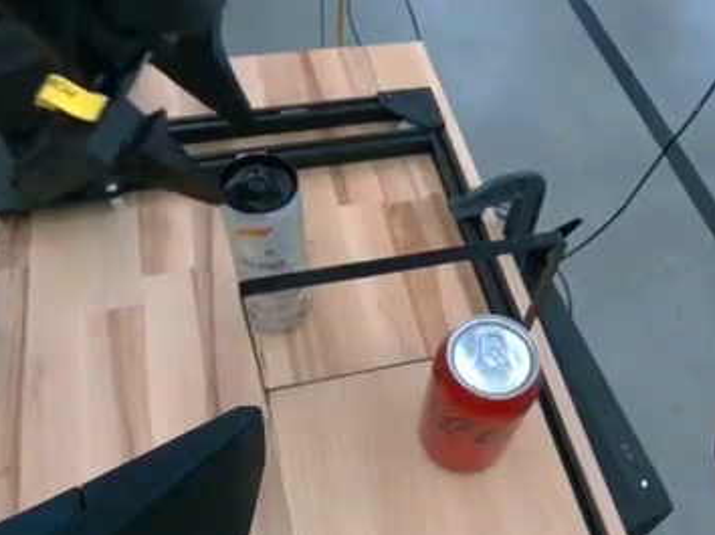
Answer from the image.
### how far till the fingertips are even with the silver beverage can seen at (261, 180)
0.358 m

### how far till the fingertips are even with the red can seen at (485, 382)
0.241 m

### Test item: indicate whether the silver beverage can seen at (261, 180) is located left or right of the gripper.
Left

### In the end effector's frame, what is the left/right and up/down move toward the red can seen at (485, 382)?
Right: 0.016 m, down: 0.111 m

